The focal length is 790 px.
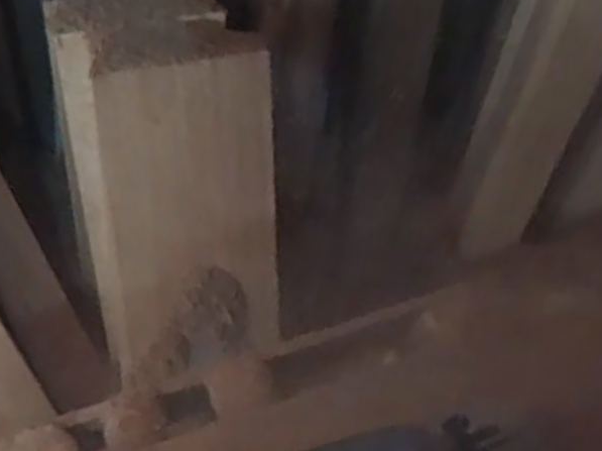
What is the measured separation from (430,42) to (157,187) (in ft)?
2.327

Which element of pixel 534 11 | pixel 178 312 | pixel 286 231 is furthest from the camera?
pixel 286 231

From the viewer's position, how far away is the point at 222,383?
630 mm

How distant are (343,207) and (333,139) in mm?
145

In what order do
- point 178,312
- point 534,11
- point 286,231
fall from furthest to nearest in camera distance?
1. point 286,231
2. point 534,11
3. point 178,312

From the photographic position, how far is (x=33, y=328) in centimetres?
103.0

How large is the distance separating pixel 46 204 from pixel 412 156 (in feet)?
2.453

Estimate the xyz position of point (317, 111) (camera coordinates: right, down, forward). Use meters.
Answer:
(0.024, -0.208, 1.486)

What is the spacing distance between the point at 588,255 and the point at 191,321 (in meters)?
0.913

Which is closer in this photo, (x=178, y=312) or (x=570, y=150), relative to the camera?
(x=178, y=312)

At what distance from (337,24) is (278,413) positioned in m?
0.885

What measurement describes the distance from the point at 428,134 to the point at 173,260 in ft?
2.388

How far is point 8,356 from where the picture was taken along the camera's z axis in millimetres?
989

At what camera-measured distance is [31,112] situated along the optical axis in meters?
1.128

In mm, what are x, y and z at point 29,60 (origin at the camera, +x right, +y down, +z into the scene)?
(-389, -239, 1092)

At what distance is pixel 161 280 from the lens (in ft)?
3.414

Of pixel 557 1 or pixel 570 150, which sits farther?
pixel 570 150

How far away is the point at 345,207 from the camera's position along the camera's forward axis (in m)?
1.602

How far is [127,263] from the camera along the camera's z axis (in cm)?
102.1

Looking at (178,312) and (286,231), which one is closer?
(178,312)

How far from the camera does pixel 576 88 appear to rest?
1582mm

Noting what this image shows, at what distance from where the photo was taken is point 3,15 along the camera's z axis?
1.009 meters

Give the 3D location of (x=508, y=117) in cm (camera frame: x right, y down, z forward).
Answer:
(38.1, -20.2, 159.7)
